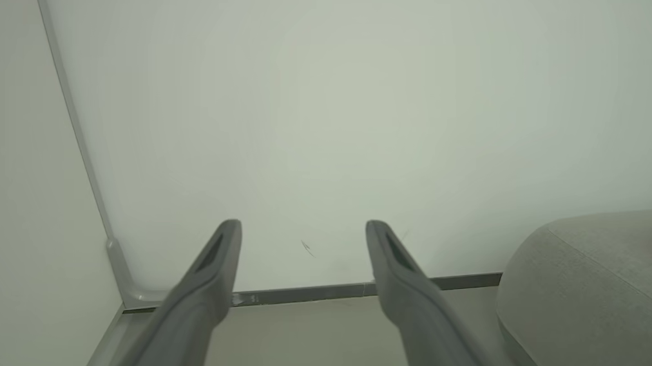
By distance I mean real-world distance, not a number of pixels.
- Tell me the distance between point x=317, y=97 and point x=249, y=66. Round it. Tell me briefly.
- The distance is about 6 inches.
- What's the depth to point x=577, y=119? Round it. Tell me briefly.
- About 31 inches from the camera.
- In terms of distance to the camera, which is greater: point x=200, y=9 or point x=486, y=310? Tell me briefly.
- Point x=486, y=310 is further away.
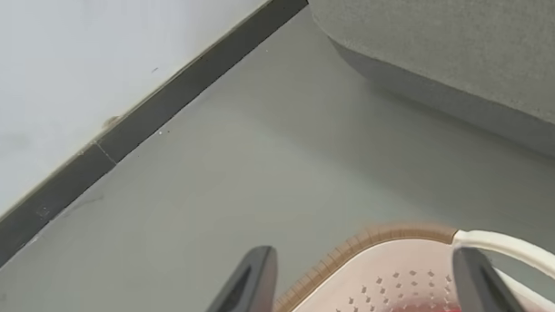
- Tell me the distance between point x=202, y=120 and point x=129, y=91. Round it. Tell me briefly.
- The distance is about 4 inches.
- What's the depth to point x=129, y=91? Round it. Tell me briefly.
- About 26 inches from the camera.
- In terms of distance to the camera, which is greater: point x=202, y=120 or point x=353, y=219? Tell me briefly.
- Point x=202, y=120 is further away.
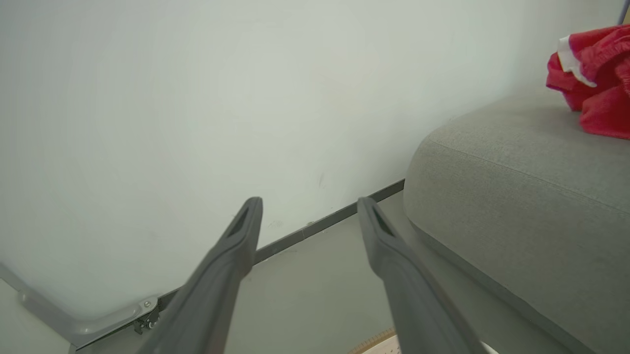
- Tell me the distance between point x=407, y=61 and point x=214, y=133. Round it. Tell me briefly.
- The distance is about 23 inches.
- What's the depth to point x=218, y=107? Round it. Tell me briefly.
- About 21 inches from the camera.
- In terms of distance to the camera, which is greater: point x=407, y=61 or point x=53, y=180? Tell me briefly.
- Point x=407, y=61 is further away.
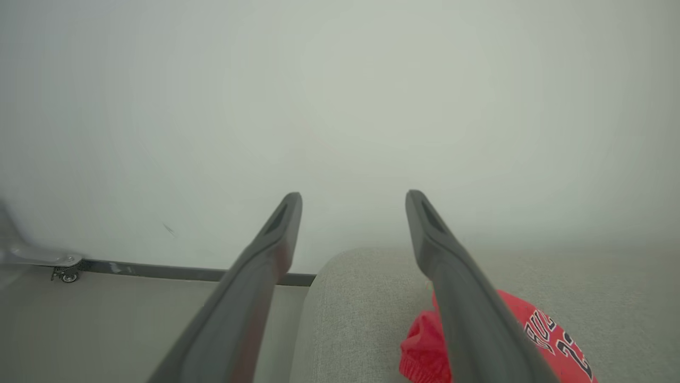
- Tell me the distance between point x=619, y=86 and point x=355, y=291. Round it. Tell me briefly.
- The distance is about 26 inches.
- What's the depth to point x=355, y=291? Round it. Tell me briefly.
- About 14 inches from the camera.
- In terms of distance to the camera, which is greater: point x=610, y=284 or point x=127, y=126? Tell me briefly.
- Point x=127, y=126 is further away.
